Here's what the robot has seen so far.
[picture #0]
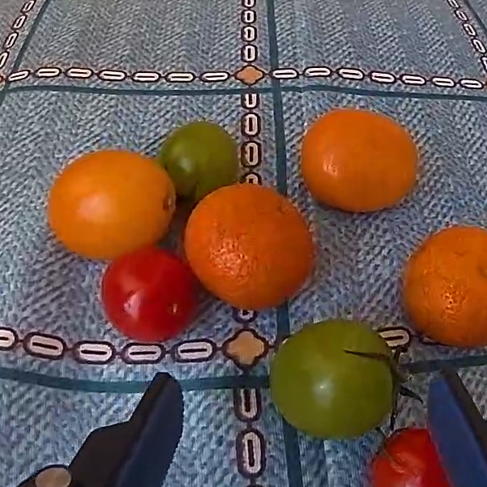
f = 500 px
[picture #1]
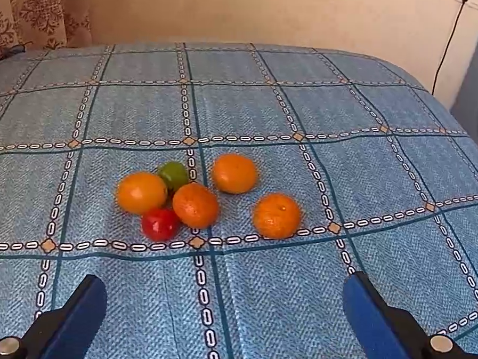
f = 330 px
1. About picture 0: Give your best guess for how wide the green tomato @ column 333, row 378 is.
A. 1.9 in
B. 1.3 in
B
